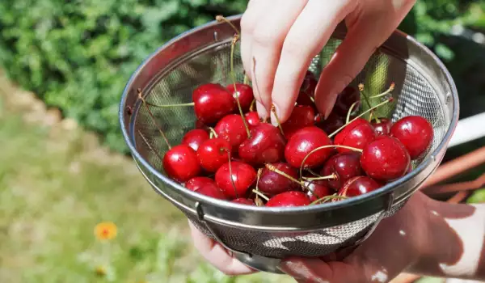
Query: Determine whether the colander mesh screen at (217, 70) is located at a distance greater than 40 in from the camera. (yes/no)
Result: no
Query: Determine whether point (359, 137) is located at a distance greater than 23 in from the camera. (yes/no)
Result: no
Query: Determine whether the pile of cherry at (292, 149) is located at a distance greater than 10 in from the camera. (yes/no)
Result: yes
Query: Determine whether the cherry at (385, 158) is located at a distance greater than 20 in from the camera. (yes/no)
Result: no
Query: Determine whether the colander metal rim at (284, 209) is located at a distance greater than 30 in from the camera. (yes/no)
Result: no
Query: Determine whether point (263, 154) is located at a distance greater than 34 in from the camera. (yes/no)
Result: no
